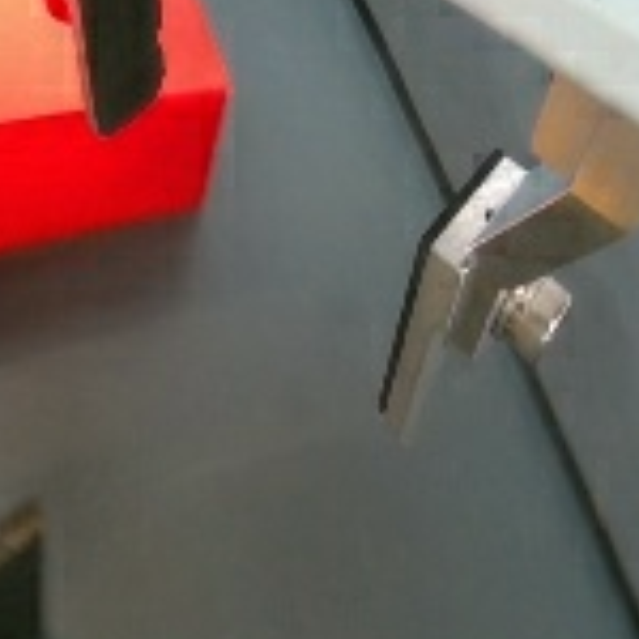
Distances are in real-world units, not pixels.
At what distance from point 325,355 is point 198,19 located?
4.28 inches

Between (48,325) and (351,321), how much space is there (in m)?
0.121

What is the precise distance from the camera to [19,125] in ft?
0.661

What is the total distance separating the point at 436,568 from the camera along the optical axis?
24.5cm

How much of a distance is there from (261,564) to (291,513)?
19mm

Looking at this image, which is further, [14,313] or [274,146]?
[274,146]

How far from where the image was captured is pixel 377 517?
245 millimetres

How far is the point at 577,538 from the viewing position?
0.274m

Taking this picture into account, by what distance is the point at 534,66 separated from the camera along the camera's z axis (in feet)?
1.049

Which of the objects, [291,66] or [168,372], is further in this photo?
[291,66]

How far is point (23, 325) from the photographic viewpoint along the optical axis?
0.225 metres

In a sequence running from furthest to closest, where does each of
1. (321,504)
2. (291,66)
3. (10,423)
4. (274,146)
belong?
1. (291,66)
2. (274,146)
3. (321,504)
4. (10,423)

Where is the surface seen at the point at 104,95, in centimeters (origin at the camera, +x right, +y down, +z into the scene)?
(-4.8, -3.7, 14.4)

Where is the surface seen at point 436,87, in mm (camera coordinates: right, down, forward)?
(56, -85, 339)

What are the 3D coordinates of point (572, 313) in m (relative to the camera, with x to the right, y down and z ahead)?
(0.103, -0.002, 0.291)

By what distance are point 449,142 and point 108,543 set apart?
21.4 cm

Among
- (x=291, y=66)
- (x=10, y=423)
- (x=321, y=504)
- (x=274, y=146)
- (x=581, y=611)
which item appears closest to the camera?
(x=10, y=423)

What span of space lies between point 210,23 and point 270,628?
22.2 centimetres

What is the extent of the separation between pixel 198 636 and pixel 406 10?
0.851 ft

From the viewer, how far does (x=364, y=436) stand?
0.258 m

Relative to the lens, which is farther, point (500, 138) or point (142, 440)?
point (500, 138)

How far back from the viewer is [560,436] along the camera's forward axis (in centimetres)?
28.6

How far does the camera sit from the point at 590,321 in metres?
0.288
